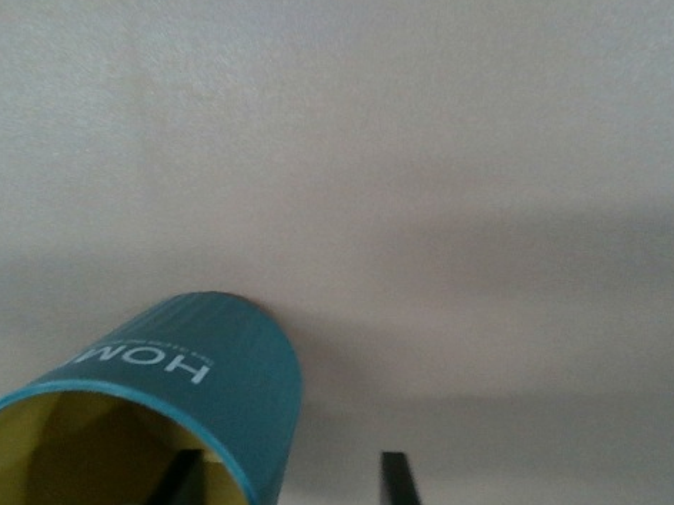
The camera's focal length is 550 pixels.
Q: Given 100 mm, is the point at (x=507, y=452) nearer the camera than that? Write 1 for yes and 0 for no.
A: 0
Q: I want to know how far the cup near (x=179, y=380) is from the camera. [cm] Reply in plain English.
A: From the viewpoint of this photo, the cup near (x=179, y=380) is 13.4 cm away.
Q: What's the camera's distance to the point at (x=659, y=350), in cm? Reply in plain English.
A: From the viewpoint of this photo, the point at (x=659, y=350) is 20.8 cm away.
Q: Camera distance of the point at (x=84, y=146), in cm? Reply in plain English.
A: The point at (x=84, y=146) sits 21.5 cm from the camera.
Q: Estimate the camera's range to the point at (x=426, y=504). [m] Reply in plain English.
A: The z-distance from the camera to the point at (x=426, y=504) is 0.228 m.
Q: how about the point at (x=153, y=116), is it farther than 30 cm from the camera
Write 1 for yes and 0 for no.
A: 0
